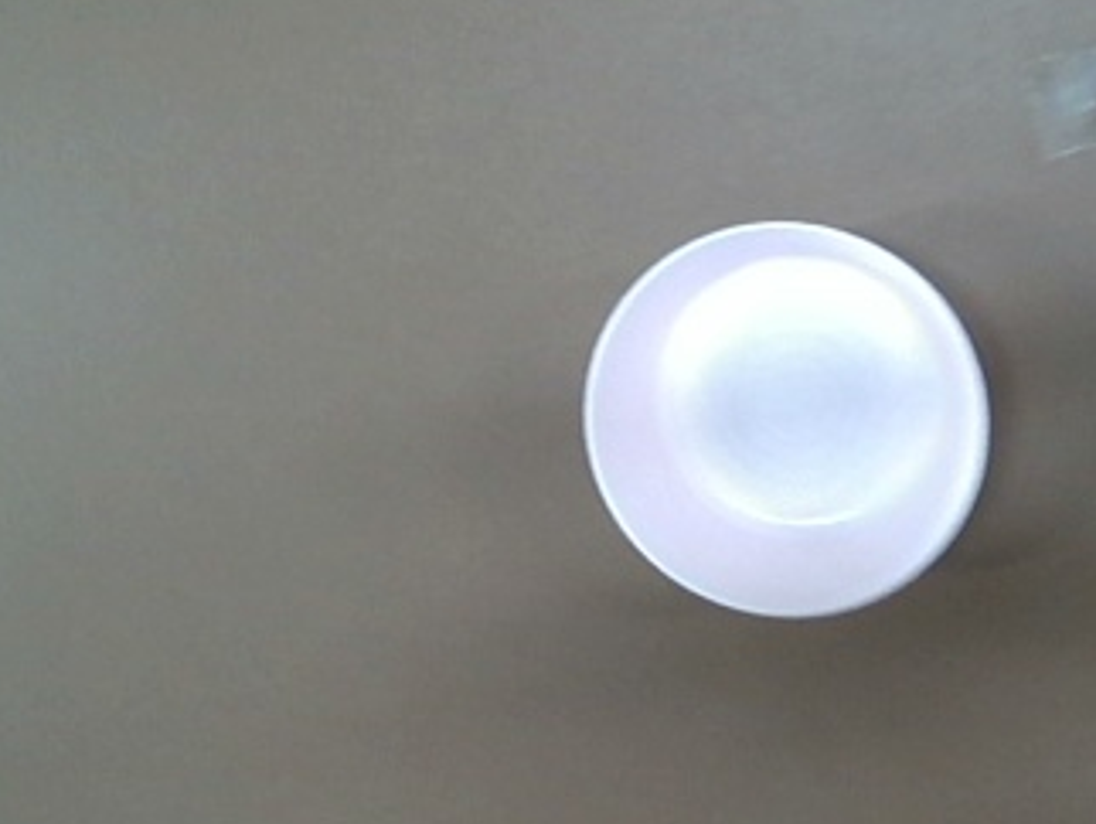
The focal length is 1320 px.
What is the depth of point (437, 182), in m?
0.435
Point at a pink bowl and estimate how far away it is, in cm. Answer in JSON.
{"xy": [784, 417], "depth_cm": 42.9}
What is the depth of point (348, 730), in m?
0.483
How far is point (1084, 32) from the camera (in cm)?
39.6
